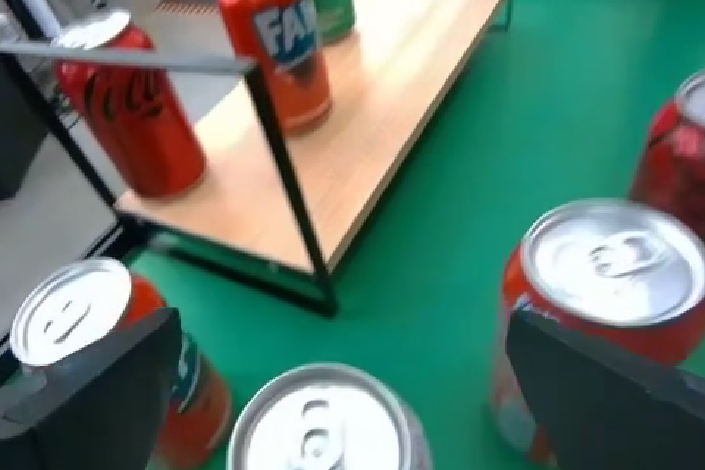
For the red can at <124, 97> to be deleted by the crop, which half of the frame should be trimmed off, right or left? -> Left.
If the aim is to nudge the red can at <124, 97> so it ends up further from the Coca-Cola can at <701, 181>, should the gripper contact the red can at <124, 97> on its right or left side from the camera's perspective? -> Right.
If the photo is rotated 90 degrees clockwise, which ends up farther left: the red can at <124, 97> or the green Sprite can at <329, 24>? -> The red can.
To find the green Sprite can at <329, 24> in the image after spotting the Coca-Cola can at <701, 181>, should I look right or left? -> Left.
Would a depth camera at this viewpoint give the green Sprite can at <329, 24> a greater depth reading than the red can at <124, 97>? -> Yes.
Reading the picture upward from its lower edge, which comes last, the Coca-Cola can at <701, 181> or the red can at <124, 97>? -> The red can.
